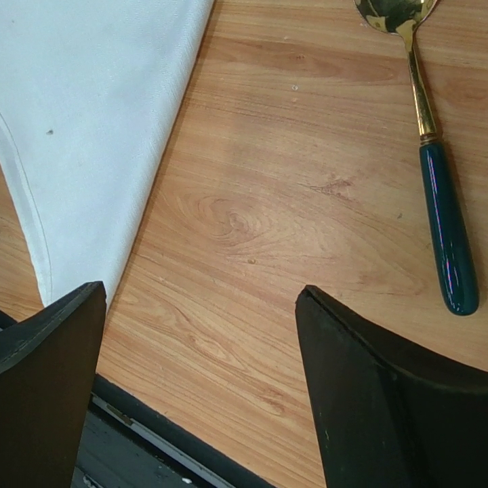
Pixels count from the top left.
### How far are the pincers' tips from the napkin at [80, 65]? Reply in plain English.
0.245 m in a straight line.

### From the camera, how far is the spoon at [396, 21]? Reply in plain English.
Around 0.209 m.

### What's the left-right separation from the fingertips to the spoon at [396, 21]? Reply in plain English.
0.095 m right to line up with the spoon at [396, 21].

